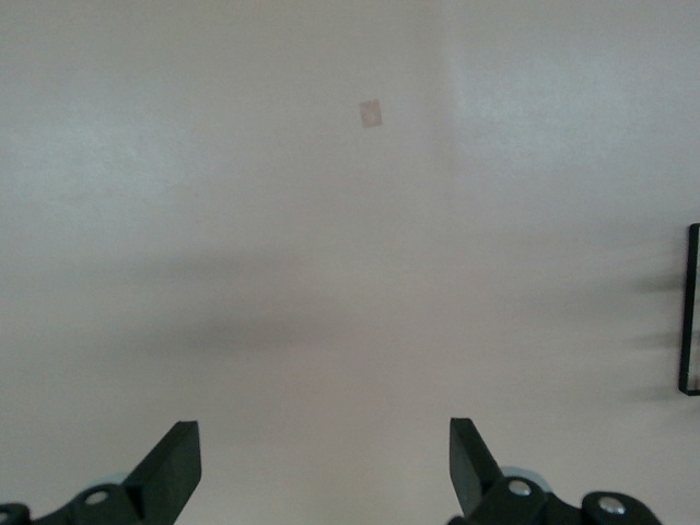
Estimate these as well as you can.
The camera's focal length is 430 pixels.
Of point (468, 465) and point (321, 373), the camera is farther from point (321, 373).
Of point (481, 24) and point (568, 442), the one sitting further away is point (568, 442).
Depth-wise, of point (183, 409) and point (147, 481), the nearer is point (147, 481).
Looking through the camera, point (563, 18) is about 477 millimetres away.
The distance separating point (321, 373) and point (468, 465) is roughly 461 millimetres.
